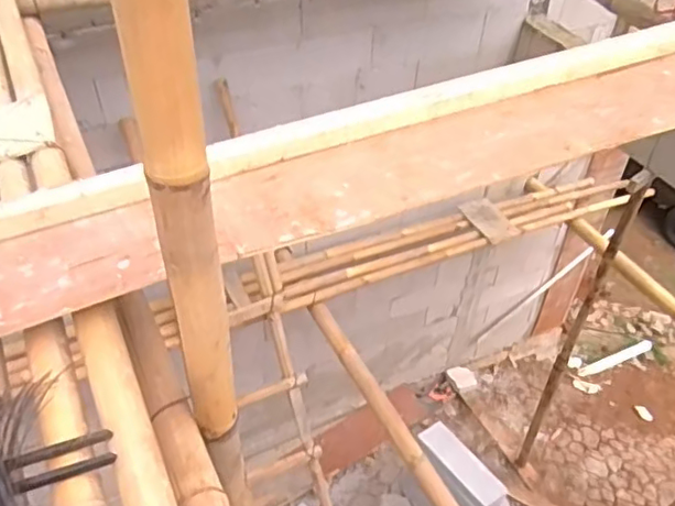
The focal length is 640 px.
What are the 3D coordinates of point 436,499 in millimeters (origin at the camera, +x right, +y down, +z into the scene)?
(401, 1008, 2554)

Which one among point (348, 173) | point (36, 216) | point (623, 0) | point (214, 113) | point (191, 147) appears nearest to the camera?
point (191, 147)

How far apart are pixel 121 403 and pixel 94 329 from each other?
0.13 metres

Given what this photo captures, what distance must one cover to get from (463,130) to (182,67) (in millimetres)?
684

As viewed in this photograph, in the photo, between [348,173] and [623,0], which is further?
[623,0]

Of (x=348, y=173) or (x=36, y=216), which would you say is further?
(x=348, y=173)

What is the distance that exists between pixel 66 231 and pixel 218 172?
252 millimetres

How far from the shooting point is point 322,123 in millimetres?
1169

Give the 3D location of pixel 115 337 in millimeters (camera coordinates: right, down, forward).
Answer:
(-295, 113, 846)

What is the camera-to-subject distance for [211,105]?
2.76 m

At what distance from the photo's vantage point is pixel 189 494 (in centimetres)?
82.2

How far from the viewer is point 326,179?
3.498 ft

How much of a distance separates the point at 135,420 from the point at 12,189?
1.920ft

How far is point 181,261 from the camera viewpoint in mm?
686

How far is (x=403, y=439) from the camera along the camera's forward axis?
269.8cm

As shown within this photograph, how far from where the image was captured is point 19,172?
3.716 ft

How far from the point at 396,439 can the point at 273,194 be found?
194.3 centimetres

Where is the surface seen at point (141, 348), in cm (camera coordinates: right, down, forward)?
(-31.0, 15.2, 100.8)

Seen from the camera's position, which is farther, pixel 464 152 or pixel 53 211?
pixel 464 152

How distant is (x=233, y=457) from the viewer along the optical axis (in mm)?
1000

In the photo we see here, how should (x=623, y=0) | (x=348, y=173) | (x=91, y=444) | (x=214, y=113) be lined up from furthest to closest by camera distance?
(x=214, y=113)
(x=623, y=0)
(x=348, y=173)
(x=91, y=444)

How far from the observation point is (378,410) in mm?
2874

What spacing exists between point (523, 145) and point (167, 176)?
69.4 centimetres
